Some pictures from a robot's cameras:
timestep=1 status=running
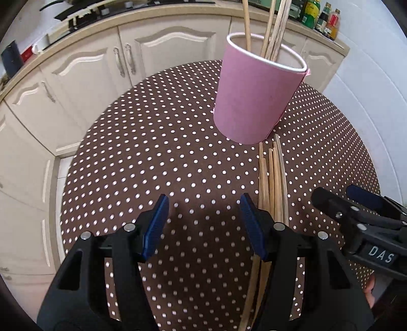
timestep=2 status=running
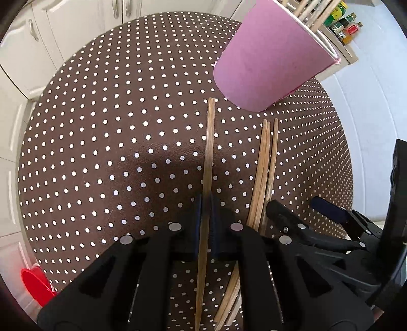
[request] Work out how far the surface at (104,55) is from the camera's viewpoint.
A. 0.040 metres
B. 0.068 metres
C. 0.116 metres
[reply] C. 0.116 metres
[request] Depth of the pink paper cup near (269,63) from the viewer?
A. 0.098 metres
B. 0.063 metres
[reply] A. 0.098 metres
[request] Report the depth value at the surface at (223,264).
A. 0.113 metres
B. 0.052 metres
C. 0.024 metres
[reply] A. 0.113 metres
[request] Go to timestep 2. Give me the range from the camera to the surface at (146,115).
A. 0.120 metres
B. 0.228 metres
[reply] A. 0.120 metres
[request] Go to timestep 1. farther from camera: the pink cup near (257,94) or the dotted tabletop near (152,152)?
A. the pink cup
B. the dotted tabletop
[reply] B. the dotted tabletop
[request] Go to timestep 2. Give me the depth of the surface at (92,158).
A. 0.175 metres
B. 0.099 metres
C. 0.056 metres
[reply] B. 0.099 metres
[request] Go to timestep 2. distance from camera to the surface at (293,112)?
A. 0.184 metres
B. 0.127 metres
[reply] A. 0.184 metres
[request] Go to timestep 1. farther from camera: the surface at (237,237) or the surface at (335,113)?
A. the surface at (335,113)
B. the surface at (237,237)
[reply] A. the surface at (335,113)
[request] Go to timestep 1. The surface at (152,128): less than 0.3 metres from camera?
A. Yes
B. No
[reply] A. Yes
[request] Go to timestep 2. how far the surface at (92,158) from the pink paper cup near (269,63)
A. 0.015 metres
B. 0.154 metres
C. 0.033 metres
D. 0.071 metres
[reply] B. 0.154 metres
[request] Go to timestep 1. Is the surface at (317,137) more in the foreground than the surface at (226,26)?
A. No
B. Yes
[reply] B. Yes
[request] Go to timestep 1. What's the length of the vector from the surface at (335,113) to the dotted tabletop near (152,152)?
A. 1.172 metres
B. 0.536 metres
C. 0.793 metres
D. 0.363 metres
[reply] D. 0.363 metres
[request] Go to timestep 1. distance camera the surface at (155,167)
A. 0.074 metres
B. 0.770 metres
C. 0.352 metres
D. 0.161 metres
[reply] D. 0.161 metres
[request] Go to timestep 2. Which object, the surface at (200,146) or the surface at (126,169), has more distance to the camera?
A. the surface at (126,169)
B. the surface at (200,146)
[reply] B. the surface at (200,146)
